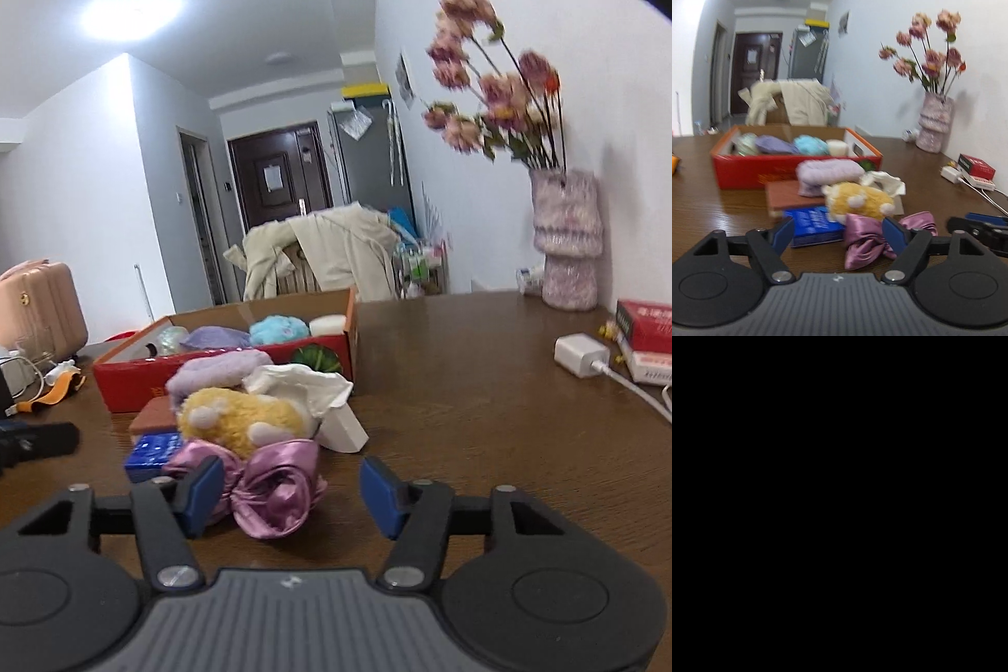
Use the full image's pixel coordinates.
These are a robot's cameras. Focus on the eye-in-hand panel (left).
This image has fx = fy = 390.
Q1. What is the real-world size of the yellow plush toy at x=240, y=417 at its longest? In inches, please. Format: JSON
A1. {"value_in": 4.0}

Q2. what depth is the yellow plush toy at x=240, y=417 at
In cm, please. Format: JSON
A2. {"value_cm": 28.0}

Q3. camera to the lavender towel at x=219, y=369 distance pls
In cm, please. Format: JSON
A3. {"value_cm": 32.3}

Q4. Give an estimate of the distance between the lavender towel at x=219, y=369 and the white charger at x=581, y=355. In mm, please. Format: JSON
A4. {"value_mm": 360}

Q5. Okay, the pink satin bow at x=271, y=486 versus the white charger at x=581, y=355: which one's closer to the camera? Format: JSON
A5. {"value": "pink satin bow"}

